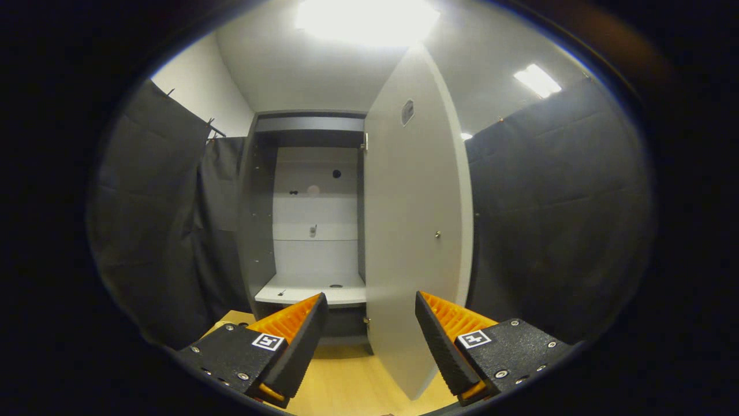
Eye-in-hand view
* **direct distance the small knob seen at (438, 234)–the tall grey cabinet seen at (260, 208):** 54.8 cm
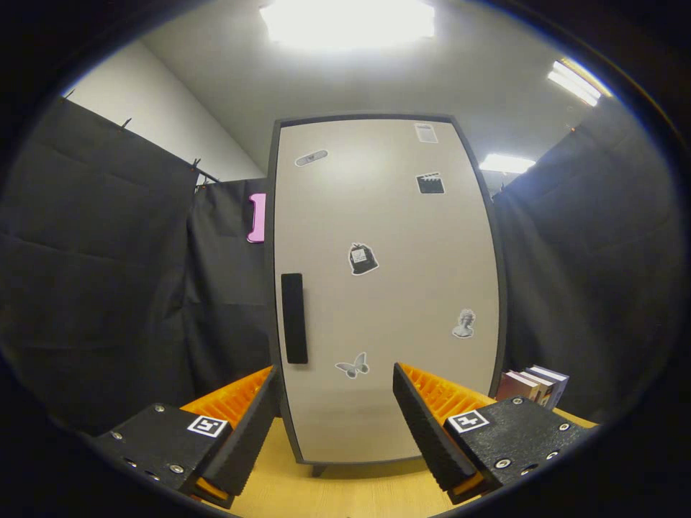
* **direct distance the dark vertical handle seen at (294, 318)–the spot at (541, 257):** 108.1 cm
